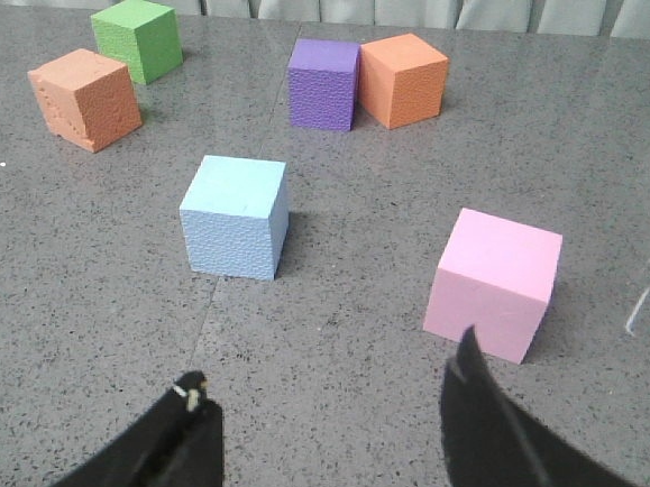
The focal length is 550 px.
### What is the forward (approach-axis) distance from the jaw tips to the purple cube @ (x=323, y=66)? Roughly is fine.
43 centimetres

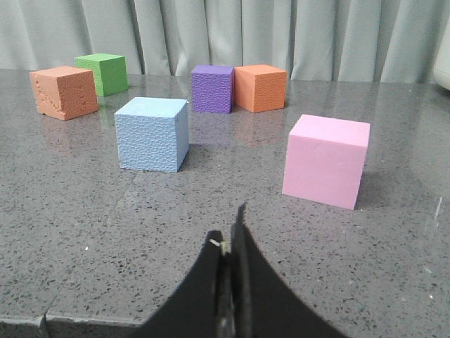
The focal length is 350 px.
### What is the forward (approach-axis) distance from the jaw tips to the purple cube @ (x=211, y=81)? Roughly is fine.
42 centimetres

